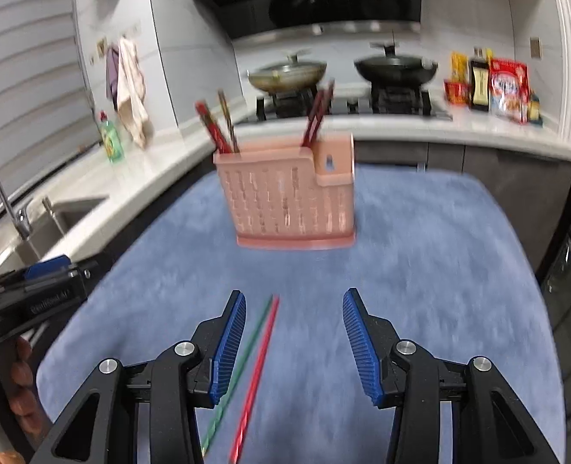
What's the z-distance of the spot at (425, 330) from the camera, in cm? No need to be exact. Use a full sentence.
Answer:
The camera is separated from the spot at (425, 330) by 25 cm.
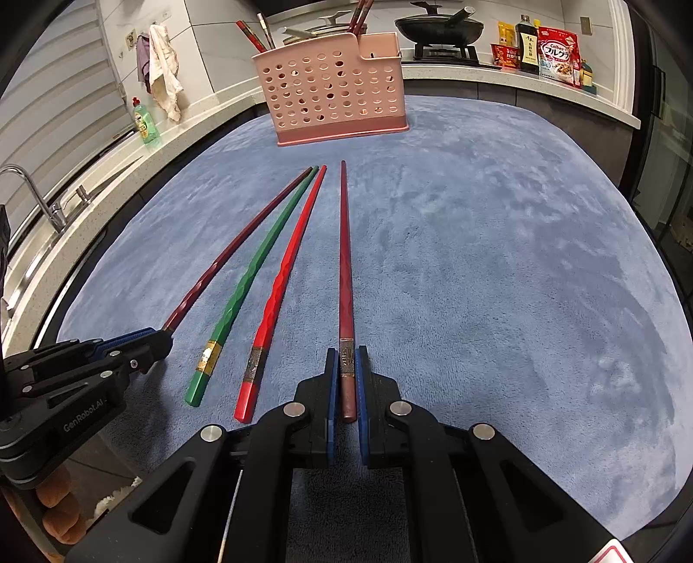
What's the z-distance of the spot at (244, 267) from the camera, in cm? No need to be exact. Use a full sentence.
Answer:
The camera is separated from the spot at (244, 267) by 18 cm.
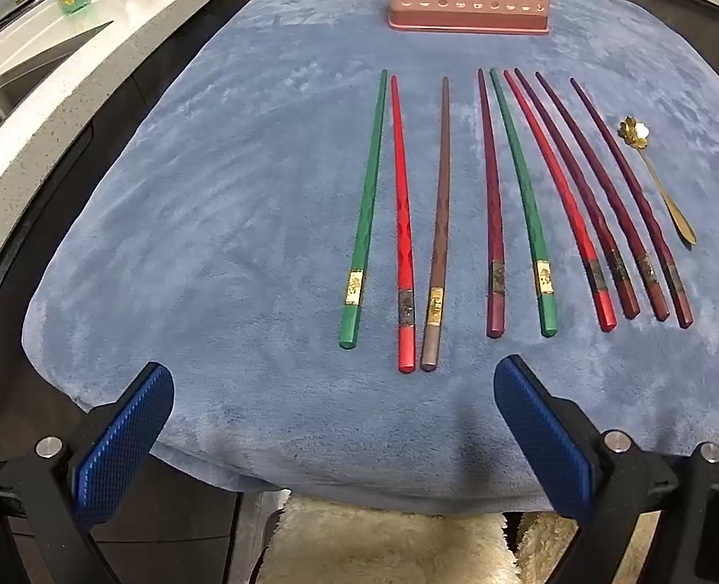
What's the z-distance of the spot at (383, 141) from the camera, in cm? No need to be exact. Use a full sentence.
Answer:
The camera is separated from the spot at (383, 141) by 25 cm.
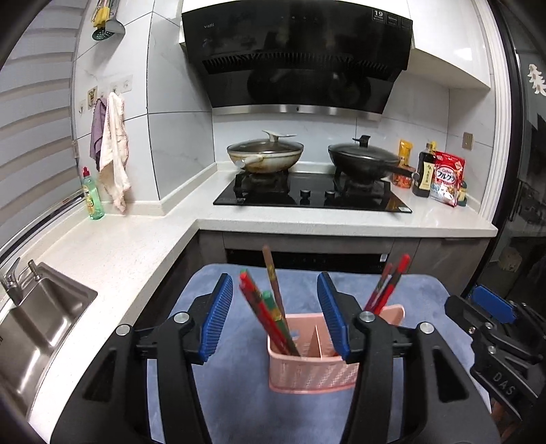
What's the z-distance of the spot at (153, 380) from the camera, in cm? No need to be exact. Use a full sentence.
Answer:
The camera is separated from the spot at (153, 380) by 24 cm.
